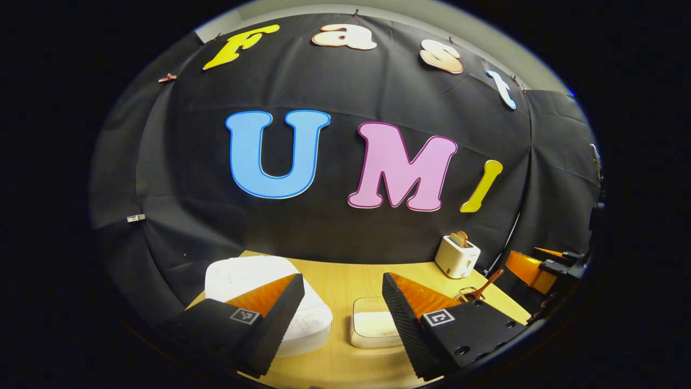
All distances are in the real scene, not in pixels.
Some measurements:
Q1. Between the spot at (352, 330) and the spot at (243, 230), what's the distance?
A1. The distance separating the spot at (352, 330) and the spot at (243, 230) is roughly 21.6 inches.

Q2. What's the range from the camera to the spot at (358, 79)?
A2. The spot at (358, 79) sits 15.8 inches from the camera.

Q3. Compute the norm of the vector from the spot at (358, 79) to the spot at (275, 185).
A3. A string stretched from the spot at (358, 79) to the spot at (275, 185) would measure 18.0 inches.

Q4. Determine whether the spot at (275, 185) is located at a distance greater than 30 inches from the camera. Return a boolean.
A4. false

